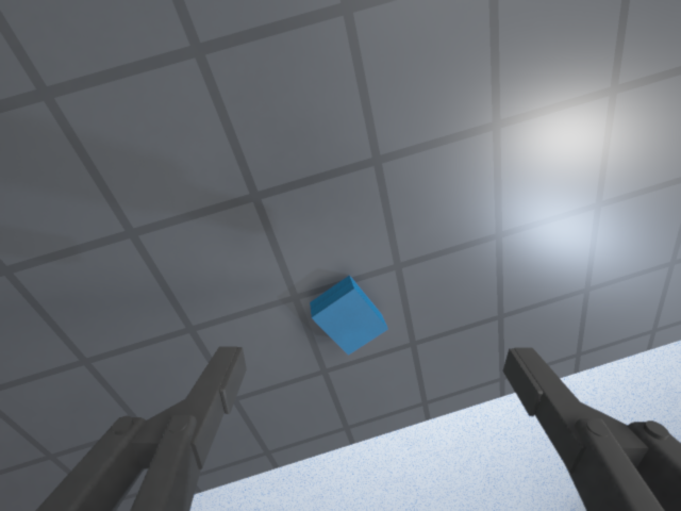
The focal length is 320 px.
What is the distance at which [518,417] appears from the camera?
1508mm

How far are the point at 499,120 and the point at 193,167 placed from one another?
0.465ft

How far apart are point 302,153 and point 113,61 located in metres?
0.077

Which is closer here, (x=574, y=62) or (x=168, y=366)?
(x=574, y=62)

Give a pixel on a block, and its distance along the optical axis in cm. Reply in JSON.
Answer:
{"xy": [347, 315], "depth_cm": 16.9}

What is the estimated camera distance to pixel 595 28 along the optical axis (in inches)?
5.48

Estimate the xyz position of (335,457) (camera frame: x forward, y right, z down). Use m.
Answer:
(1.425, -0.021, 0.899)

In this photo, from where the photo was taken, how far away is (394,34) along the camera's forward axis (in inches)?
5.07

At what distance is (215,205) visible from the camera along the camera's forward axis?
14.7 centimetres

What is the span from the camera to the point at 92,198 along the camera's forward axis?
0.453 ft

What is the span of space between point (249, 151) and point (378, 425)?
0.206 metres

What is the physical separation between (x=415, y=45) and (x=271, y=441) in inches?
9.78

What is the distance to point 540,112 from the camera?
0.497 ft

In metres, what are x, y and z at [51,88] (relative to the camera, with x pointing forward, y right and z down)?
(0.120, -0.108, -0.062)

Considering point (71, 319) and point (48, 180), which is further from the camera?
point (71, 319)

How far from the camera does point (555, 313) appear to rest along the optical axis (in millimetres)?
212

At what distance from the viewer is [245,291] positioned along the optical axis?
169mm
